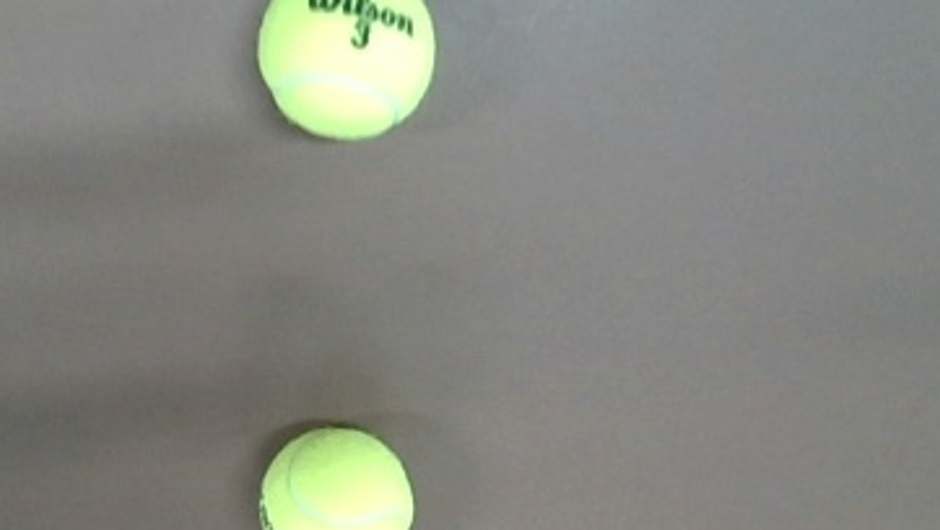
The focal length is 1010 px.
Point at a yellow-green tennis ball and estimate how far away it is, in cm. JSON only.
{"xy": [346, 48], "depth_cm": 36.0}
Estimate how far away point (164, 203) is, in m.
0.434
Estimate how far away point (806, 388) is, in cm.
46.6
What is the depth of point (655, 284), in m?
0.451
